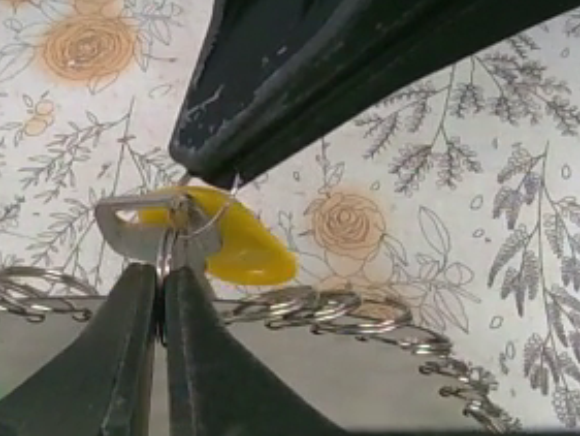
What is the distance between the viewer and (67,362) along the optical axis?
0.10 metres

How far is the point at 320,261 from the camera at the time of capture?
29.0cm

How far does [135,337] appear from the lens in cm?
10.5

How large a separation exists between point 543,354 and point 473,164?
7.6 centimetres

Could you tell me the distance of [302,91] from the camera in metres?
0.13

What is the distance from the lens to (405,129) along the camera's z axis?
1.057ft

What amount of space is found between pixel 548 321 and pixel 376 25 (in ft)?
0.60

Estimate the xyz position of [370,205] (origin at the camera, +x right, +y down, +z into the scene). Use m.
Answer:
(0.029, -0.005, 0.303)

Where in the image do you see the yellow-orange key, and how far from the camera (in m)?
(232, 240), 0.152 m

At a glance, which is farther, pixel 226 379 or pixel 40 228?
pixel 40 228

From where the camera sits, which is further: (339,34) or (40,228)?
(40,228)

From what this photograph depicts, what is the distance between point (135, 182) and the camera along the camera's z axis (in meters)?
0.31

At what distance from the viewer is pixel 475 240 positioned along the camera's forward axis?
296 mm

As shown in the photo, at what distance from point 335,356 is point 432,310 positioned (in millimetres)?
119

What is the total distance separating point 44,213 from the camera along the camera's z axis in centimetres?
29.8

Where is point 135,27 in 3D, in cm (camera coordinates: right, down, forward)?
(-6.9, -8.5, 35.0)

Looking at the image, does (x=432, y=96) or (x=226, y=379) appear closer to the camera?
(x=226, y=379)

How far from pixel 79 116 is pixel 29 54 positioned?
0.04m
